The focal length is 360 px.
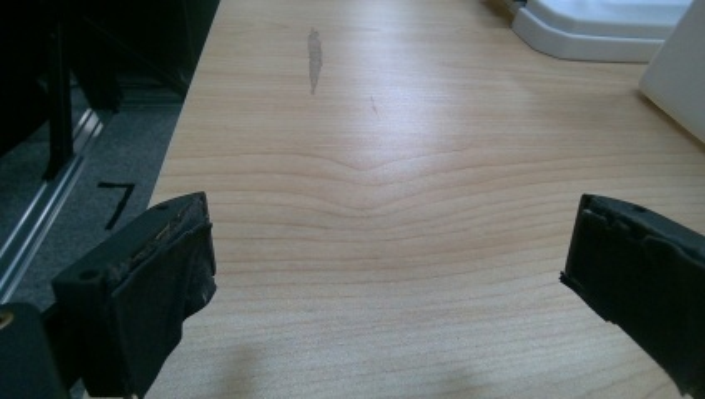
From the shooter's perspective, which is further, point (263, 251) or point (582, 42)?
point (582, 42)

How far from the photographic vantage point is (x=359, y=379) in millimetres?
110

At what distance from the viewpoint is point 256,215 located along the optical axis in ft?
0.49

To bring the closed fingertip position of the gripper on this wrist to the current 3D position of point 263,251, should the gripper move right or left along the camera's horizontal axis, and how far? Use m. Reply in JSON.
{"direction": "left", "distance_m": 0.044}

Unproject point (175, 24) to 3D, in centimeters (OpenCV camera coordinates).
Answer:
(-41.9, -41.5, 84.6)

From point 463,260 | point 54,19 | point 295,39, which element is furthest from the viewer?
point 54,19

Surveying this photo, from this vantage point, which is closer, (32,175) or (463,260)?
(463,260)

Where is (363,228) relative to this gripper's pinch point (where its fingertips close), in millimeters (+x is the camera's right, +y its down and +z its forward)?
(-5, 5, 37)

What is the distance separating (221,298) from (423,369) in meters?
0.07

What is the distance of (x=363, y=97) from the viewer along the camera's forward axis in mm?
221

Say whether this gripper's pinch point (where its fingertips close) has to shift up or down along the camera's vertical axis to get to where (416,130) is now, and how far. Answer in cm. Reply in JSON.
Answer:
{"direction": "up", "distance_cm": 4.6}

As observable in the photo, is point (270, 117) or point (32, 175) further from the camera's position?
point (32, 175)

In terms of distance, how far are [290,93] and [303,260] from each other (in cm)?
11.7

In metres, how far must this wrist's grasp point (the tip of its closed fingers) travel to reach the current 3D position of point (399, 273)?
0.03

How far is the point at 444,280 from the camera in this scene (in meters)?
0.14

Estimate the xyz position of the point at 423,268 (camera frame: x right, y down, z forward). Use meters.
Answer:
(0.027, 0.027, 0.140)

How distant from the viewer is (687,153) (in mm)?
215

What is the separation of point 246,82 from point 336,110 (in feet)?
0.20

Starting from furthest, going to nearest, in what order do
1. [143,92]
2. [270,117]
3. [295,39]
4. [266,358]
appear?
[143,92], [295,39], [270,117], [266,358]

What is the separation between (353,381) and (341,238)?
54mm

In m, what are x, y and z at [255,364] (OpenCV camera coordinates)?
(-0.030, 0.050, 0.110)

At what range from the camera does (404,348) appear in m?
0.12

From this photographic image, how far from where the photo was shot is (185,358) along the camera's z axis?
109mm

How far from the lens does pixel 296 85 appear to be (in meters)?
0.22

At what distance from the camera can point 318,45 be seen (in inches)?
10.27

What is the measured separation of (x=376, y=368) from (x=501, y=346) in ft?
0.14
